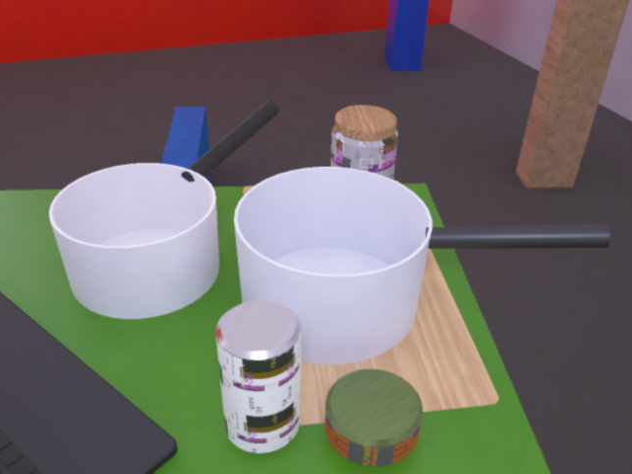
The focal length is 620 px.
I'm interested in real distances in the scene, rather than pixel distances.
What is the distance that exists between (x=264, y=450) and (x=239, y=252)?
0.624 feet

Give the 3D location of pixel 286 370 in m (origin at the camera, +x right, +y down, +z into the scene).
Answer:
(-0.022, 0.104, 0.483)

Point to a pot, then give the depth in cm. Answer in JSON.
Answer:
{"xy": [144, 218], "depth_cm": 78.6}

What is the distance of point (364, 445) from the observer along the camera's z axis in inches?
19.84

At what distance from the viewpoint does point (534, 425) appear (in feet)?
5.295

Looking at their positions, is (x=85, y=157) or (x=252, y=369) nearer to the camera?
(x=252, y=369)

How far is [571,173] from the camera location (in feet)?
8.517

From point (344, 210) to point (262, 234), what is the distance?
0.338 ft

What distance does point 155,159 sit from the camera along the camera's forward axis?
2748 mm

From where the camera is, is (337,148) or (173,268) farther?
(337,148)

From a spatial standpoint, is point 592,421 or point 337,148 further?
point 592,421

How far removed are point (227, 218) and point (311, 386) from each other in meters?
0.307

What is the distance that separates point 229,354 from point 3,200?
53.4 cm

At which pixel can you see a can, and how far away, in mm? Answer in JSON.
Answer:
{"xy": [260, 374], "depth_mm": 472}

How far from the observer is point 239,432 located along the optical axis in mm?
518

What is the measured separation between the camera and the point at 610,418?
1.634m

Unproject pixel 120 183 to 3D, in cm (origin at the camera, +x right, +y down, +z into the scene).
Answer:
(-23.1, -6.4, 75.0)

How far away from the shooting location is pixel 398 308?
0.604 meters

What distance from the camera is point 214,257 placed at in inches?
27.78
